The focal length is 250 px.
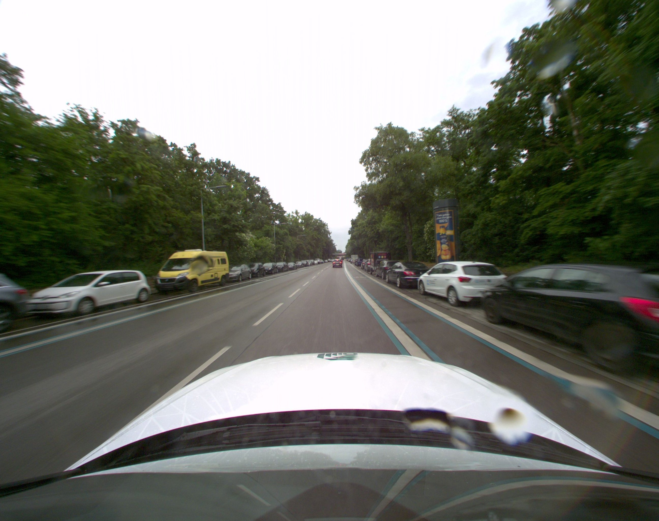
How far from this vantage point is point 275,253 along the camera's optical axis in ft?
147

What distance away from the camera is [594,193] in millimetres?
11356

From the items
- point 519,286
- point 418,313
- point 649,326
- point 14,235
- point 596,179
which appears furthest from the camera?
point 596,179

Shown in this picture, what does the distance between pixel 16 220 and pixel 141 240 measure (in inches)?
332

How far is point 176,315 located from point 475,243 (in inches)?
799

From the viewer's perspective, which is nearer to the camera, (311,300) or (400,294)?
(311,300)

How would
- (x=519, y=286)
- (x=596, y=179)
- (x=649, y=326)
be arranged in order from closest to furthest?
1. (x=649, y=326)
2. (x=519, y=286)
3. (x=596, y=179)

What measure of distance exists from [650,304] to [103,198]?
24.3 meters

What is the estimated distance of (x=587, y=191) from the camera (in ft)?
38.1

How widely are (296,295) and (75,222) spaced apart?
10.9 metres

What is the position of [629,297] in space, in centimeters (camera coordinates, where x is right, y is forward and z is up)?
(374, 312, -48)

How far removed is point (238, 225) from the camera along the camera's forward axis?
2704cm

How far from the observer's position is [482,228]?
58.6 feet

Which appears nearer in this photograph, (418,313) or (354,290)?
(418,313)

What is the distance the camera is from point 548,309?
167 inches

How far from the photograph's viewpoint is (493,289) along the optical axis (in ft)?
19.2

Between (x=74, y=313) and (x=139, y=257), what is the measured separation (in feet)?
38.6

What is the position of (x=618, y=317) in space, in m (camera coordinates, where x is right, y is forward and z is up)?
(3.66, 3.17, -0.74)

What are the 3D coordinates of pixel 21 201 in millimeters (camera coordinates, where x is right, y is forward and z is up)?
(-10318, 8135, 1876)

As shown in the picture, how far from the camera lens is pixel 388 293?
10.7m

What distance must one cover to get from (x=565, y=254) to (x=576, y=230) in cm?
177

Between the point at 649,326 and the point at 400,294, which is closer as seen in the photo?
the point at 649,326

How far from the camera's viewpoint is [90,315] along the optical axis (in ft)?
28.3
